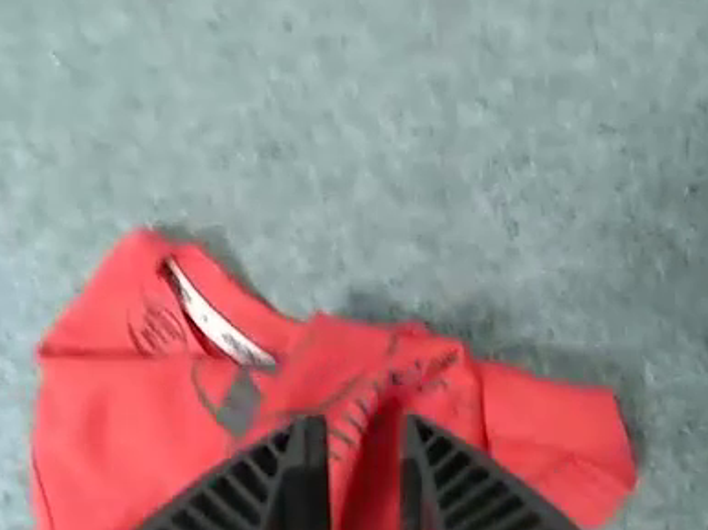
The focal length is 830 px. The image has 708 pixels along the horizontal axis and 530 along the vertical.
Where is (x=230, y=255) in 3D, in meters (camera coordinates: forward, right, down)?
(0.364, -0.054, -0.004)

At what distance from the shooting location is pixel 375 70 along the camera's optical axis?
372mm

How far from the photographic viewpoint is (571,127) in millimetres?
343

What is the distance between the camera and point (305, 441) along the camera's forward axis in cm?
12.3

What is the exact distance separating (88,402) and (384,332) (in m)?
0.126

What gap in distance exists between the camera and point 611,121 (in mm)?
340

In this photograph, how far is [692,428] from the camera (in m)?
0.300

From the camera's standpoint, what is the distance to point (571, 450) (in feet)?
0.906

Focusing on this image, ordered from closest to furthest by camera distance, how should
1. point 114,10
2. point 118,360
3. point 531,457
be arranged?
point 531,457 → point 118,360 → point 114,10

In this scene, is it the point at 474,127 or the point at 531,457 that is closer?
the point at 531,457

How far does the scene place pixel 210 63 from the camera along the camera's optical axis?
39.5cm

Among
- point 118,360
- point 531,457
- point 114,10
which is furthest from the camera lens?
point 114,10

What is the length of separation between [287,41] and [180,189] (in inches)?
3.32

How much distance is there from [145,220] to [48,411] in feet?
0.307

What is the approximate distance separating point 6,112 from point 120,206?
85 millimetres

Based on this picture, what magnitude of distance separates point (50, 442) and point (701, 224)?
274mm

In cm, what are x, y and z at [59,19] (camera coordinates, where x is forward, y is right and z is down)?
(42.4, -14.7, -12.2)

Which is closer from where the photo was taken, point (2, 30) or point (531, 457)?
point (531, 457)

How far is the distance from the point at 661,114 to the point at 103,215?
0.248m

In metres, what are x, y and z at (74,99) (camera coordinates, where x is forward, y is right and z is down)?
(0.408, -0.135, -0.079)

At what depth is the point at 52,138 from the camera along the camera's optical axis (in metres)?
0.405

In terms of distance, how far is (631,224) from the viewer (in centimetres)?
32.6

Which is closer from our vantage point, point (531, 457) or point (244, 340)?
point (531, 457)
